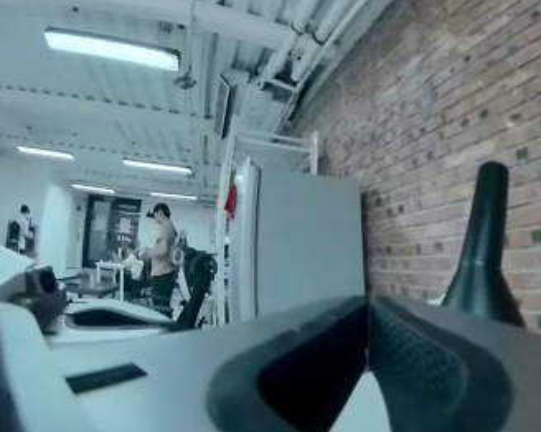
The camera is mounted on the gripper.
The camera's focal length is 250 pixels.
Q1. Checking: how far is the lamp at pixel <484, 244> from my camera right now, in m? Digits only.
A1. 0.191

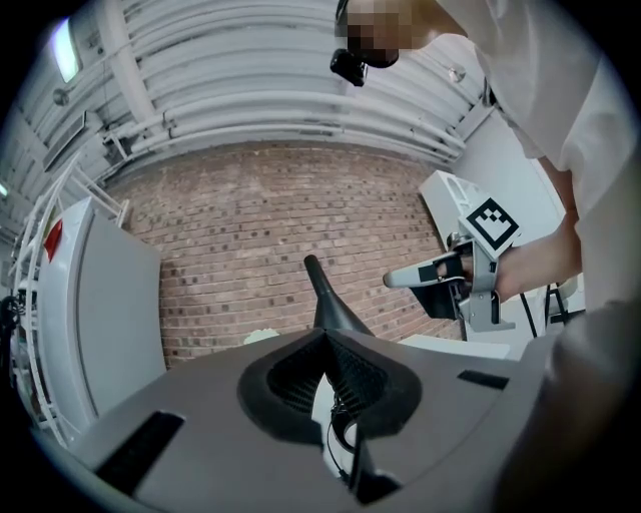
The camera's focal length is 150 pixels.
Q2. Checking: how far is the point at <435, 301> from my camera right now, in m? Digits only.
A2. 0.193

